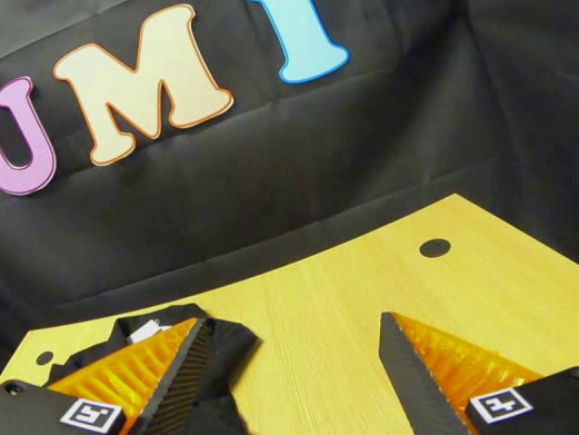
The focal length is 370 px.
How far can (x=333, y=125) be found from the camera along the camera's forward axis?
81.4 cm

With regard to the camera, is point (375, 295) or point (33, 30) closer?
point (375, 295)

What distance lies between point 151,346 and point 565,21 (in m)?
0.90

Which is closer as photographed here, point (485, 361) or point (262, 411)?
point (485, 361)

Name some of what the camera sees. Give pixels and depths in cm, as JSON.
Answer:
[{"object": "table", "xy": [356, 290], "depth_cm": 56.3}]

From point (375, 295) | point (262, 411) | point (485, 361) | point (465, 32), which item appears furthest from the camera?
point (465, 32)

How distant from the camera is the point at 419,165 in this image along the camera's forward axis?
0.89 m

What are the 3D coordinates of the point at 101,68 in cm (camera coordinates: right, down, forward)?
(-41.6, -36.8, 67.2)

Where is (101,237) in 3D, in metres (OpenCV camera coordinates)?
(-0.464, 0.062, 0.825)

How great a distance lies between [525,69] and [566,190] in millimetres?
365

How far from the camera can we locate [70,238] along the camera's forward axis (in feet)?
2.66

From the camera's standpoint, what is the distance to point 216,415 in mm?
375

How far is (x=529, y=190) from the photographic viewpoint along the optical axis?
2.896 ft

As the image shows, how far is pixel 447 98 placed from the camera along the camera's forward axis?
82.3 cm

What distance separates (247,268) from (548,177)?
0.85 metres

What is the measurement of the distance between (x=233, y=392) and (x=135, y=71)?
724 millimetres

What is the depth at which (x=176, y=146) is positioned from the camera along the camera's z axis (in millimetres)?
775

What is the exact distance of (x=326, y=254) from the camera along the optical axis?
2.282ft
